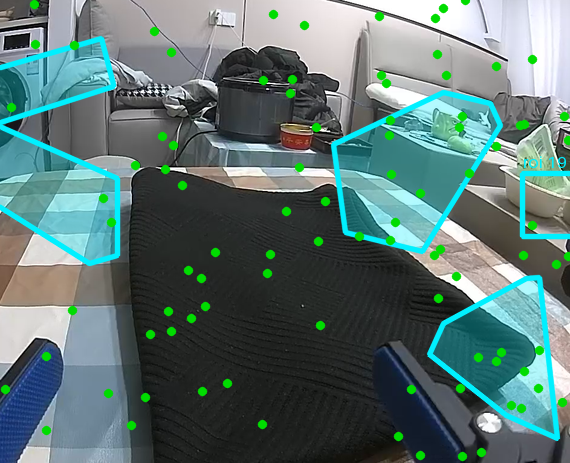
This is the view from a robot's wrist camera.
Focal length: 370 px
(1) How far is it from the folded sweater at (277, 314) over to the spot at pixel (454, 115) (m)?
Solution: 1.18
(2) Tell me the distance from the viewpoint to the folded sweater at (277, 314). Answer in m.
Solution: 0.30
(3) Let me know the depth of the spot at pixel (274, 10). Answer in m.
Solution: 2.68
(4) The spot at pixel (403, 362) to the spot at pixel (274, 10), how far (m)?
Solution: 3.16
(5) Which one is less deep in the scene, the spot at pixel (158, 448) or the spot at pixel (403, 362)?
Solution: spot at pixel (403, 362)
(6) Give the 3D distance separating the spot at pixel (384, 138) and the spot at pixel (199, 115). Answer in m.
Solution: 1.11
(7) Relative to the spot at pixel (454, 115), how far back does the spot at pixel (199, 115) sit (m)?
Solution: 0.76
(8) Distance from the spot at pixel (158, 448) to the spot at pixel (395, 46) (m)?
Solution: 3.51
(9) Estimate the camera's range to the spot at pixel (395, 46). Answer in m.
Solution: 2.98
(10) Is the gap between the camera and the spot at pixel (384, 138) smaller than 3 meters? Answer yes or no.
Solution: yes
